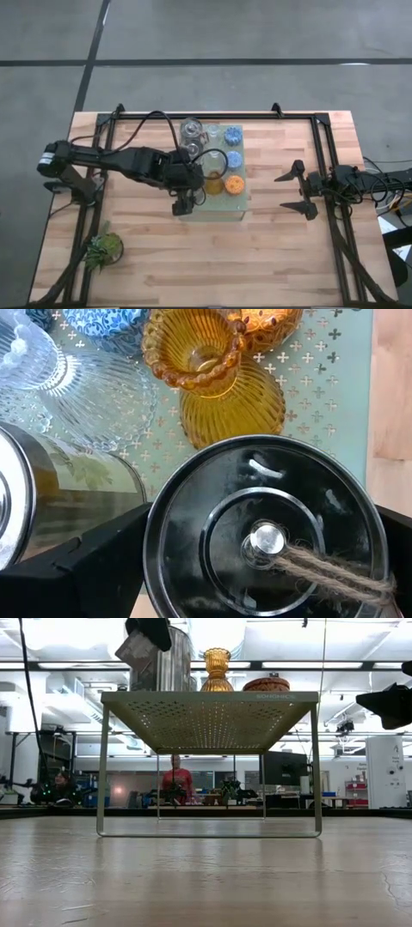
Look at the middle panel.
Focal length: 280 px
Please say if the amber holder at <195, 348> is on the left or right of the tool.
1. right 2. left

2

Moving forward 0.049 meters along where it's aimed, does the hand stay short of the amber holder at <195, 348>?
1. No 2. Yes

1

